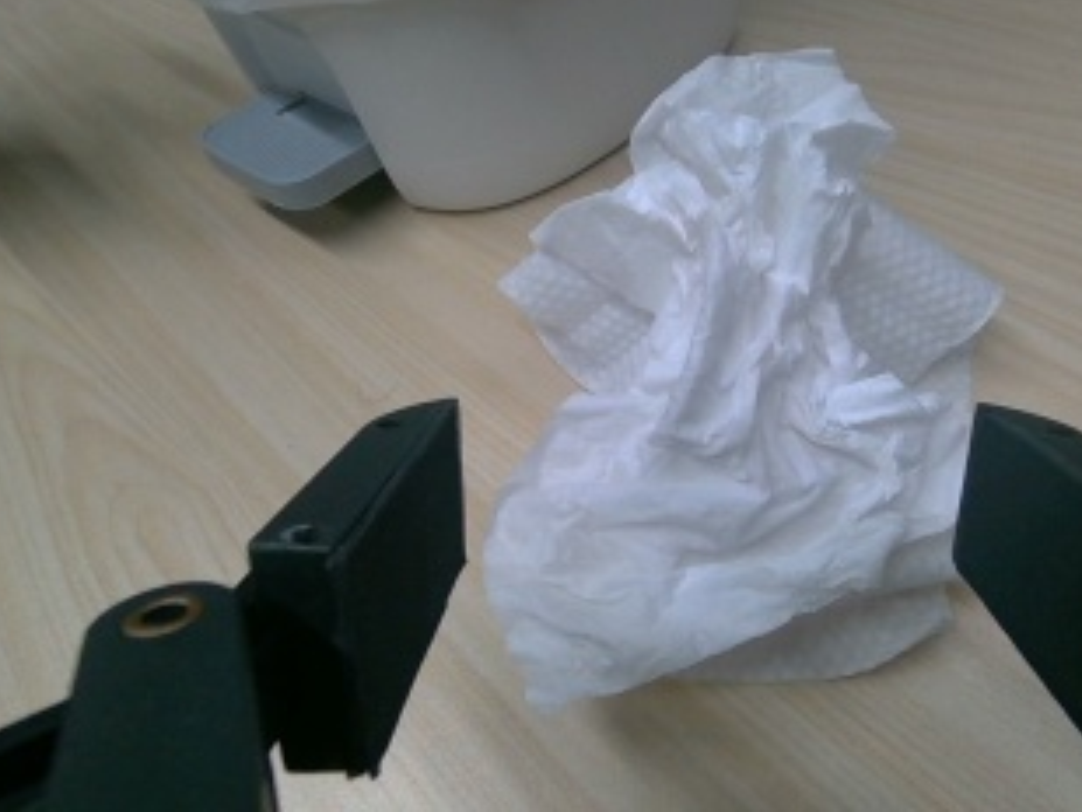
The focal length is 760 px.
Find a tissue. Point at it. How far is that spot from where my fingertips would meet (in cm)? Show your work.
Where the fingertips would meet: pixel (696, 436), depth ≈ 11.2 cm
Tissue: pixel (716, 544), depth ≈ 14.3 cm
Forward = object depth − fingertip depth = 14.3 − 11.2 = 3.1 cm
Right of the fingertips ≈ 0.6 cm
Down from the fingertips ≈ 2.2 cm
Distance = √(forward² + right² + down²) = √(3.1² + 0.6² + 2.2²) = 3.8 cm
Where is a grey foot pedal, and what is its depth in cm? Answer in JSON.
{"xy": [295, 148], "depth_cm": 25.2}
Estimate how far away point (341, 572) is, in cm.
6.6
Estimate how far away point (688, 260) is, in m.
0.171
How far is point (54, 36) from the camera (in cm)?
42.2
